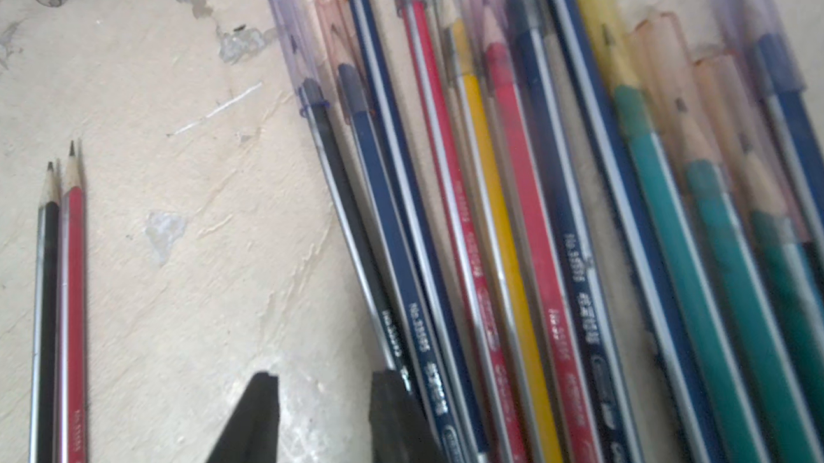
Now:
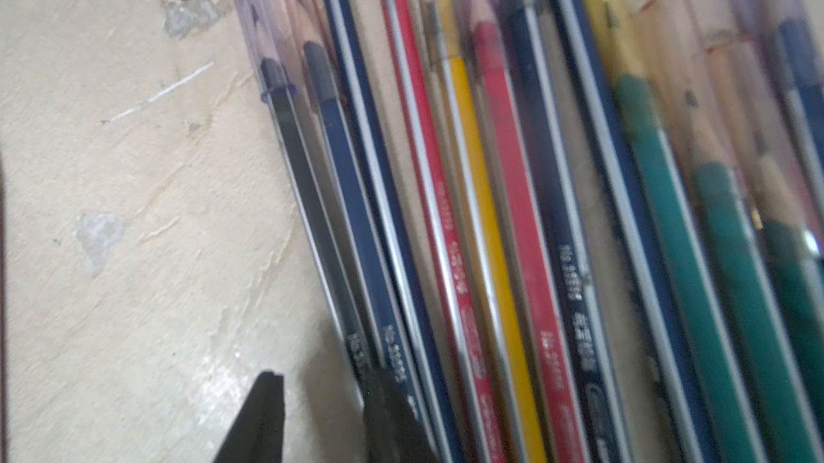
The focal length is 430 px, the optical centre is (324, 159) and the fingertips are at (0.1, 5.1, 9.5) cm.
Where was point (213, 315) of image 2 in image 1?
[262, 298]
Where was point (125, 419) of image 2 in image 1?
[187, 388]
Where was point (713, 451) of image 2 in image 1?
[708, 417]
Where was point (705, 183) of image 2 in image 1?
[695, 178]
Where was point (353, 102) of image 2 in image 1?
[381, 114]
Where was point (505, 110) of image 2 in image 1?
[515, 119]
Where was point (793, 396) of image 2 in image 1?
[781, 368]
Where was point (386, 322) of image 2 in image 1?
[412, 301]
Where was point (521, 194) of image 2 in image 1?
[530, 191]
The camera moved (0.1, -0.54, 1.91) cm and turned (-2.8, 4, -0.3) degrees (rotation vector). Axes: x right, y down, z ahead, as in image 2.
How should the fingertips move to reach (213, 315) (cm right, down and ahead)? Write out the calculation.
Same point in image 1: (262, 298)
Lens distortion: small
Without the rotation = (262, 298) rotated by (2.8, -4, 0.3) degrees = (231, 276)
Parallax in y = 276 - 315 = -39 px
Pixels from centre = 276 - 159 = 117 px
Depth = (focal length * move down - pixels from centre * move ahead) / parallax = (430 * (-0.54) - 117 * 1.91) / (-39) = (-232.2 - 223.47) / (-39) = -455.67 / (-39) = 11.7 cm
Right of the camera: about -3.0 cm
Down from the camera: about 4.0 cm
From the fingertips = (right, down, depth) - fingertips = (-3.0, 4.0, 11.7) - (0.1, 5.1, 9.5) = (-3.1, -1.1, 2.2) cm
Would closing now pinch that exact spot? no
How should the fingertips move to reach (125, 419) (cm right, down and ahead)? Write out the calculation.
Same point in image 1: (187, 388)
Lens distortion: small
Without the rotation = (187, 388) rotated by (2.8, -4, 0.3) degrees = (156, 366)
Parallax in y = 366 - 419 = -53 px
Pixels from centre = 366 - 159 = 207 px
Depth = (focal length * move down - pixels from centre * move ahead) / parallax = (430 * (-0.54) - 207 * 1.91) / (-53) = (-232.2 - 395.37) / (-53) = -627.57 / (-53) = 11.8 cm
Right of the camera: about -5.5 cm
Down from the camera: about 6.7 cm
From the fingertips = (right, down, depth) - fingertips = (-5.5, 6.7, 11.8) - (0.1, 5.1, 9.5) = (-5.6, 1.6, 2.3) cm
Would closing now pinch that exact spot? no
